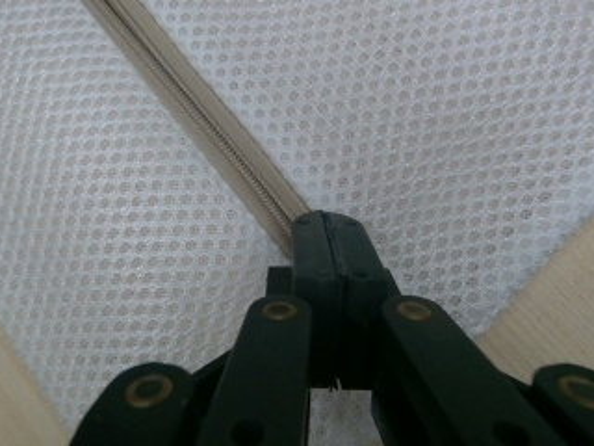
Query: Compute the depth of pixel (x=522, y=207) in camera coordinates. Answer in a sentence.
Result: Its depth is about 11.8 cm.
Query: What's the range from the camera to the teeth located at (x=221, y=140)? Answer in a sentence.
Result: I'd estimate 11.2 cm.
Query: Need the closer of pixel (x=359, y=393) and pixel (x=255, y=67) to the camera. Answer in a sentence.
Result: Pretty sure it's pixel (x=359, y=393).
